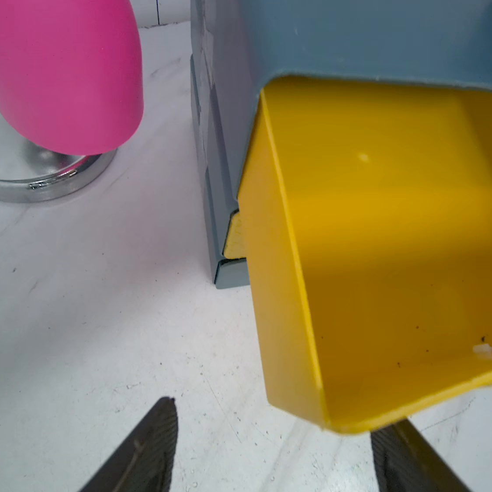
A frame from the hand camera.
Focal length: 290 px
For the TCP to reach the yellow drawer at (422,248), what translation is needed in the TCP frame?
Travel 0.092 metres to the right, 0.006 metres up and 0.087 metres forward.

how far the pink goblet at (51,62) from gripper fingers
The fingertips are 0.160 metres from the pink goblet at (51,62).

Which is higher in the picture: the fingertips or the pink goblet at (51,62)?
In the picture, the pink goblet at (51,62) appears higher than the fingertips.

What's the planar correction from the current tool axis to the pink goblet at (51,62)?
To center the pink goblet at (51,62) on the tool axis, the gripper moves 0.095 metres to the left and 0.094 metres up.

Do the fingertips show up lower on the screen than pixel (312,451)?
No.

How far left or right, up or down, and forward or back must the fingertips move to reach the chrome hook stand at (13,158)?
Estimate: 0.216 metres to the left, 0.031 metres up and 0.193 metres forward.

